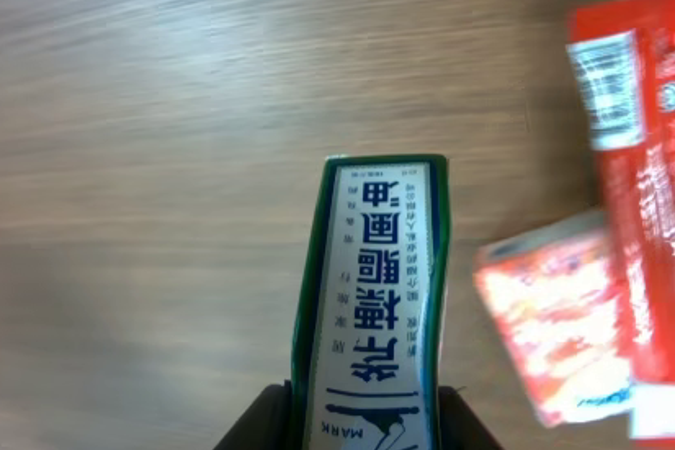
- longest dimension the barcode at (602, 56)
A rough figure will do. Don't use digits.
- thirty-four millimetres
- Determine the distance from the barcode at (602, 56) to the red packet at (638, 51). A rough figure will do. Don't use digits.
- ten millimetres
- Find the depth of the red packet at (638, 51). A rough figure will do. Don't use digits.
- one hundred fifty-six millimetres
